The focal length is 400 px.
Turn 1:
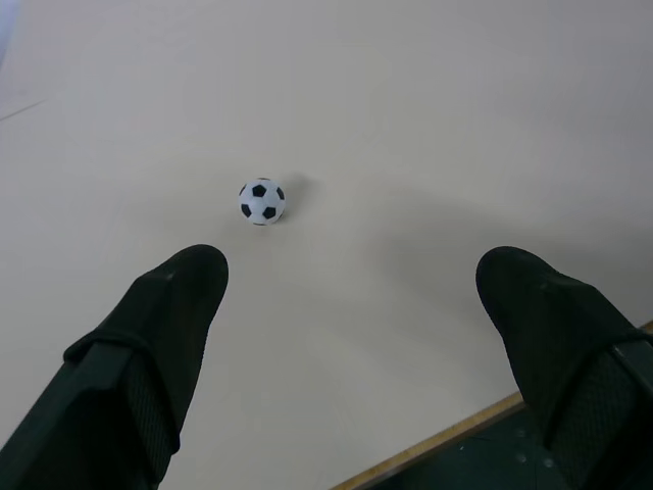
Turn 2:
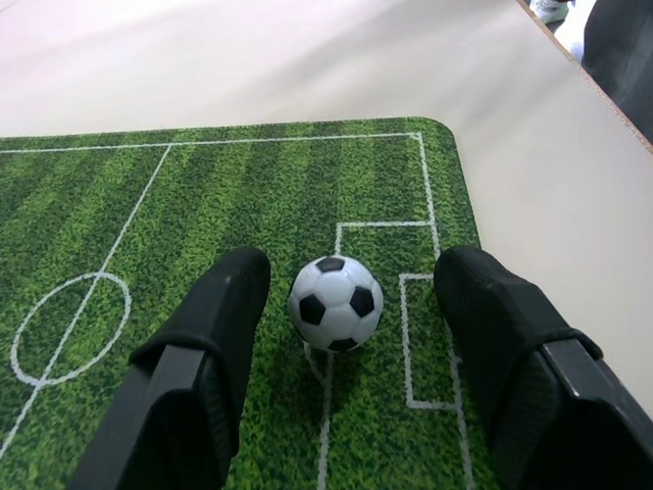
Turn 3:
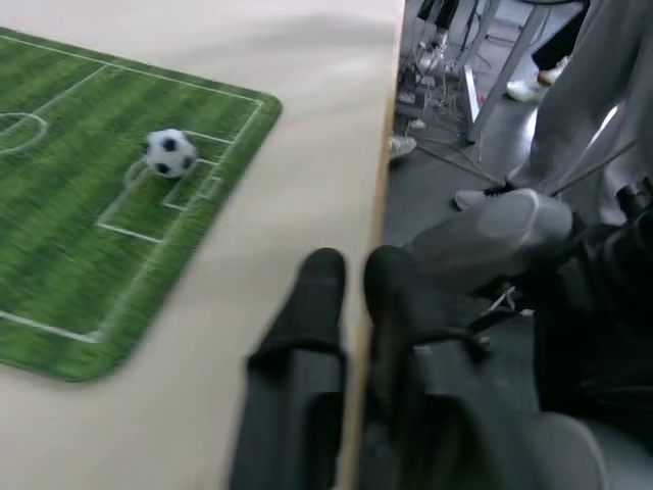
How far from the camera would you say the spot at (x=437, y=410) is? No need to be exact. 7 cm, roughly.
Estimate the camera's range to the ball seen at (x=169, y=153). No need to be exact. Close to 19 cm.
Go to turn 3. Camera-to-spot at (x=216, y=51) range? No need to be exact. Looks like 30 cm.
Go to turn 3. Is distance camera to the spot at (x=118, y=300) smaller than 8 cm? Nope
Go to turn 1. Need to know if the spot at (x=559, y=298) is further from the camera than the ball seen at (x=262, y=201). Nope
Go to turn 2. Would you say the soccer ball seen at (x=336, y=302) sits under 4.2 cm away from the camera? Nope
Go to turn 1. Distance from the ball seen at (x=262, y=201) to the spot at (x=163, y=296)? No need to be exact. I'd say 13 cm.
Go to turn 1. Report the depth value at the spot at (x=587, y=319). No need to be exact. About 7 cm.
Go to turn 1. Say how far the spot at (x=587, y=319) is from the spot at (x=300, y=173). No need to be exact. Estimated: 17 cm.
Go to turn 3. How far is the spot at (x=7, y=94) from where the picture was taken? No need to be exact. Estimated at 23 cm.
